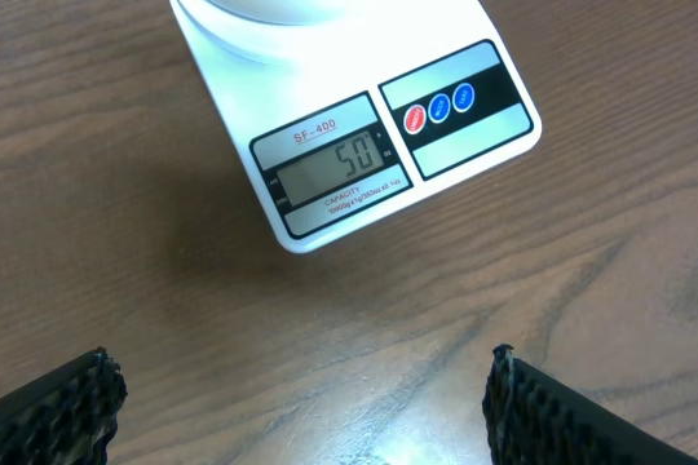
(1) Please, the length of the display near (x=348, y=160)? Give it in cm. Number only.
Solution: 5.1
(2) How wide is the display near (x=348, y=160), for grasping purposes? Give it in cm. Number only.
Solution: 2.0
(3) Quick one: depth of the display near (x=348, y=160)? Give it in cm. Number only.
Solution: 21.2
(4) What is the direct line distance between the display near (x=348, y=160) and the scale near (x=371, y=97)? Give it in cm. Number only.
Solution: 3.6
